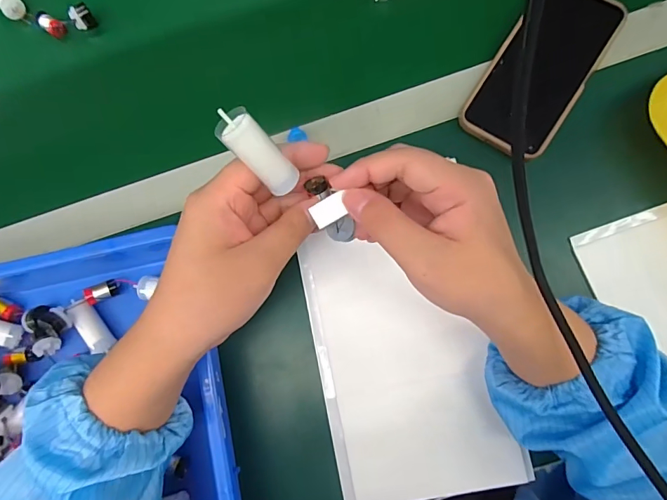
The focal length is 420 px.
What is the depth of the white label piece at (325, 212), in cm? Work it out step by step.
Endpoints: (309, 213), (345, 192)
Real size ≈ 2.6 cm
Size in pixels = √((345 - 309)² + (213 - 192)²) = 42 px
Depth = focal length · real size / size in pixels = 420 · 2.6 / 42 = 26.0 cm
